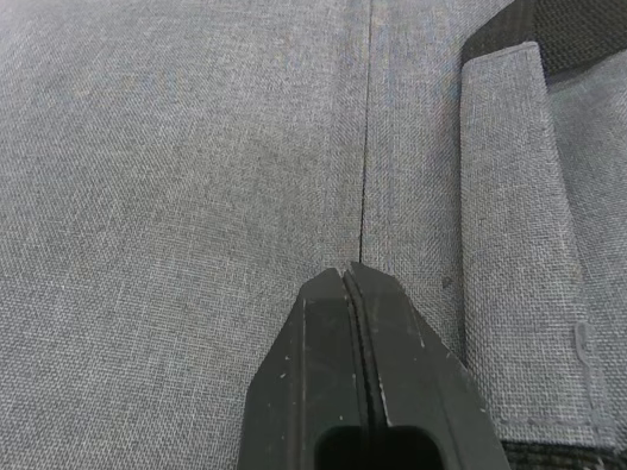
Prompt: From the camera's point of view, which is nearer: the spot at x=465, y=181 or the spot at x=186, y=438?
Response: spot at x=186, y=438

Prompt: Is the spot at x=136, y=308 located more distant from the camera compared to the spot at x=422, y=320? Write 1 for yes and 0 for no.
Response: 1

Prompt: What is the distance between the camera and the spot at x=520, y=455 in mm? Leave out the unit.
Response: 71

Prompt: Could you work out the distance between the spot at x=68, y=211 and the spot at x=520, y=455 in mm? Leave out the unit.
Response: 100

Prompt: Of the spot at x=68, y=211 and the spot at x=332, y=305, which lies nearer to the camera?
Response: spot at x=332, y=305

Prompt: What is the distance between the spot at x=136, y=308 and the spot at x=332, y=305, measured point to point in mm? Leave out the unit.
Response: 42

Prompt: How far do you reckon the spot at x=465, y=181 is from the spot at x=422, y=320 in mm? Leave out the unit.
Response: 43

